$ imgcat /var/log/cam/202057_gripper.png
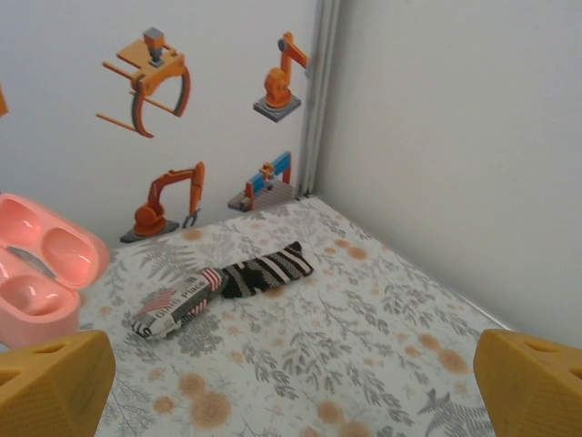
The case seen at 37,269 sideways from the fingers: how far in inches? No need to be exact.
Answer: 4 inches left.
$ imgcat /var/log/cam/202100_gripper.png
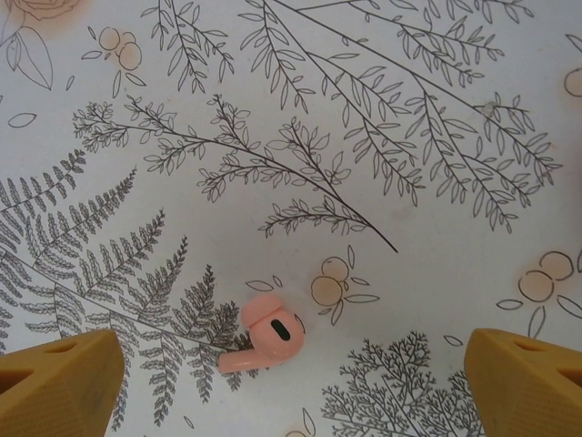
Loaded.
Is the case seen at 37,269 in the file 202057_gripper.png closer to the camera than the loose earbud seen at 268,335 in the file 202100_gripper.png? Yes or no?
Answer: No.
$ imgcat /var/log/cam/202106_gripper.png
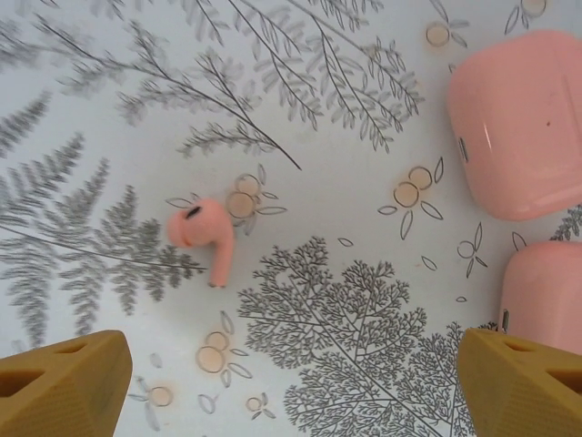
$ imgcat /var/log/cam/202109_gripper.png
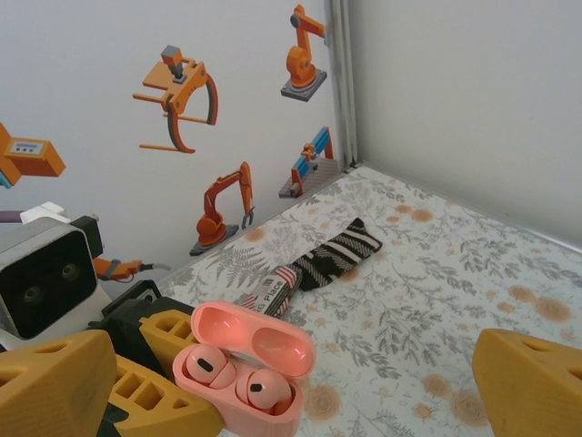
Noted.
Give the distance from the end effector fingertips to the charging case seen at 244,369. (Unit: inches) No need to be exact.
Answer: About 3 inches.
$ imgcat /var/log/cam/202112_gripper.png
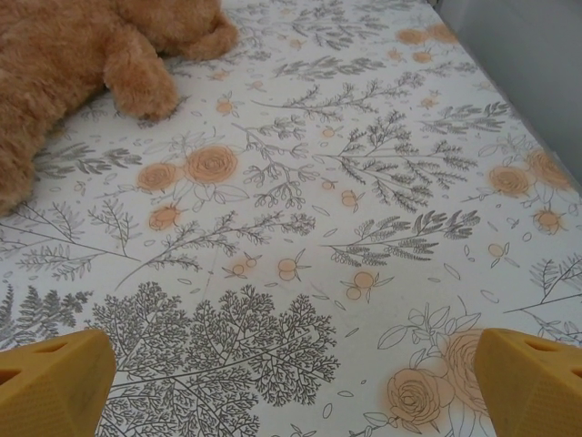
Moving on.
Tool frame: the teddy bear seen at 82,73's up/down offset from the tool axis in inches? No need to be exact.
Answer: 2 inches up.
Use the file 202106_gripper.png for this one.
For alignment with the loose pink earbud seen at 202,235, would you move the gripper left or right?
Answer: Left.
